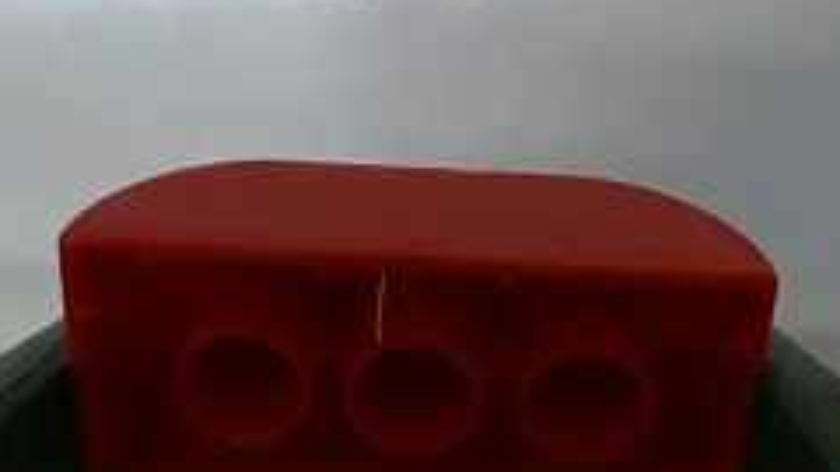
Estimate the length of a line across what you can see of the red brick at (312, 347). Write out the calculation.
Real span ~ 6.3 cm
Endpoints: (66, 334), (762, 372)
Span in the image = sqrt((762 - 66)**2 + (372 - 334)**2) = 697 px
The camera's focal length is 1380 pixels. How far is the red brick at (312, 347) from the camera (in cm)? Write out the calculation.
Depth = focal length * real span / span in the image = 1380 * 6.3 / 697 = 12.5 cm
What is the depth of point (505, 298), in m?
0.122
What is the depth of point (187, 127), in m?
0.253
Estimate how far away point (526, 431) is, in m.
0.124
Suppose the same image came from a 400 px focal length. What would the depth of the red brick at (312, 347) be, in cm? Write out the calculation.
Depth = focal length * real span / span in the image = 400 * 6.3 / 697 = 3.6 cm
